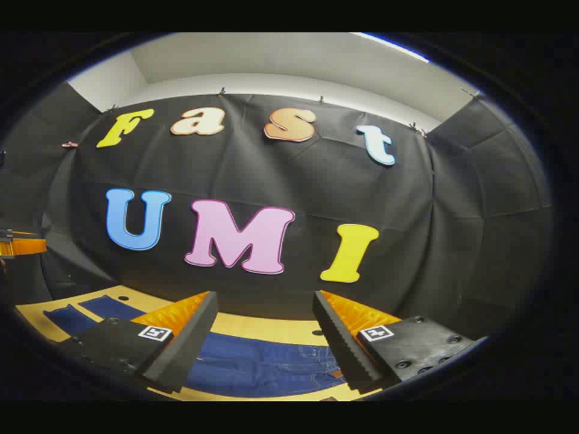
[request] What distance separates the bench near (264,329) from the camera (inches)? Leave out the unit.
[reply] 23.6
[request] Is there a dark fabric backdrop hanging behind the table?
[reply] Yes, there is.
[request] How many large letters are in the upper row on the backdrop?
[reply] Four letters
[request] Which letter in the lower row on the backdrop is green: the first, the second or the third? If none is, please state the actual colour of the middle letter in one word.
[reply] Pink
